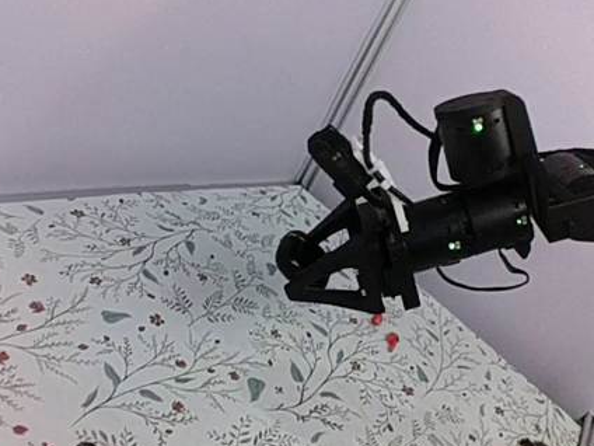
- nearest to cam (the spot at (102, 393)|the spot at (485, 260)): The spot at (102, 393).
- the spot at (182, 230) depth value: 64.4 centimeters.
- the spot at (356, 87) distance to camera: 92.6 centimeters.
